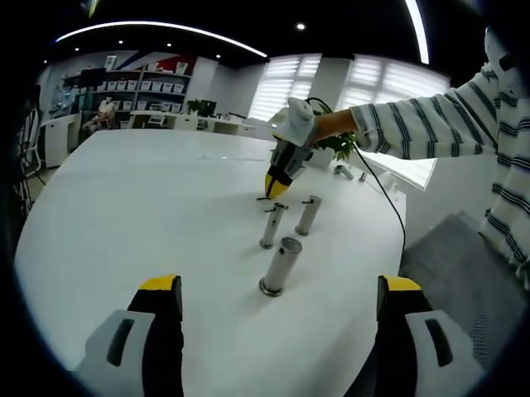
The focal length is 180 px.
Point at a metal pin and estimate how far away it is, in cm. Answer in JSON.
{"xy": [271, 284], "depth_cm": 15.8}
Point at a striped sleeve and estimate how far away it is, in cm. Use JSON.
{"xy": [387, 127], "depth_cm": 26.1}
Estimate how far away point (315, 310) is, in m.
0.156
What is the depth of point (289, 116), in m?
0.249
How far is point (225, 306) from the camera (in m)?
0.135
